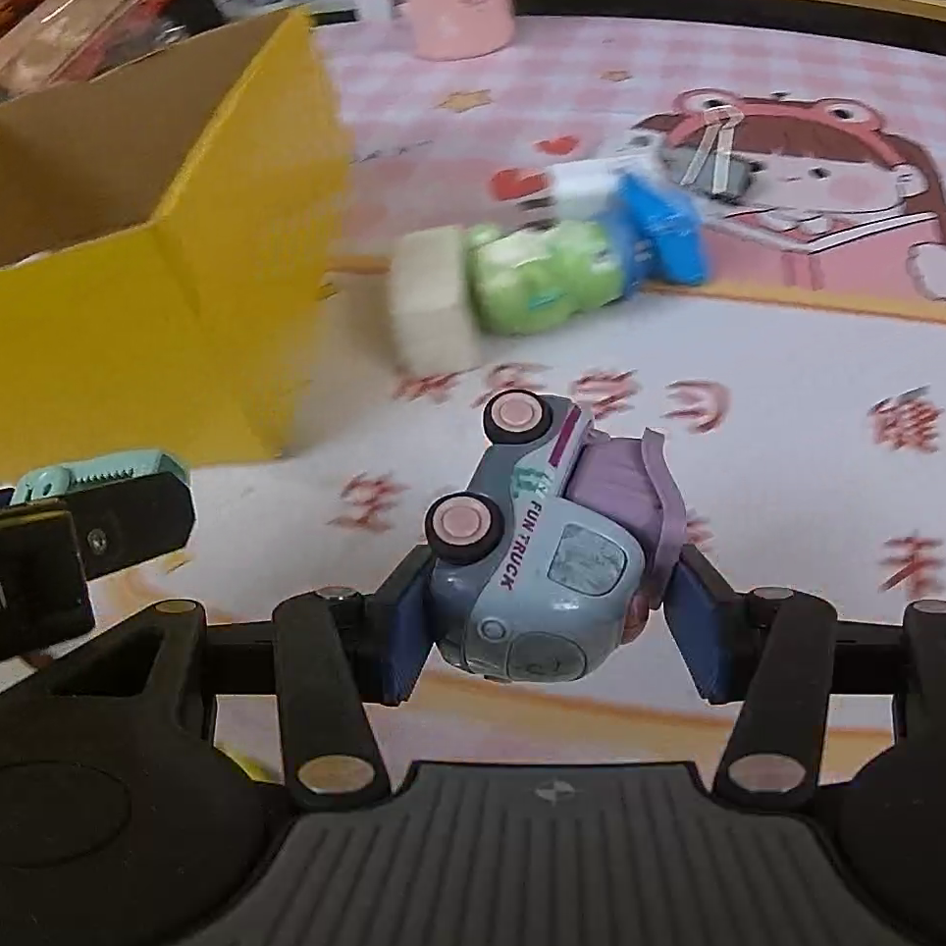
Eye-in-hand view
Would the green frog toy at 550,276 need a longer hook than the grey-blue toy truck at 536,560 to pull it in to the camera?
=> Yes.
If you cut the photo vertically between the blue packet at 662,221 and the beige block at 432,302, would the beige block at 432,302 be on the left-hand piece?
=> Yes.
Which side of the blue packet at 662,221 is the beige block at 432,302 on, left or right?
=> Left.
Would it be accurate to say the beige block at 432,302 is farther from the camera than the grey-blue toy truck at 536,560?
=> Yes.
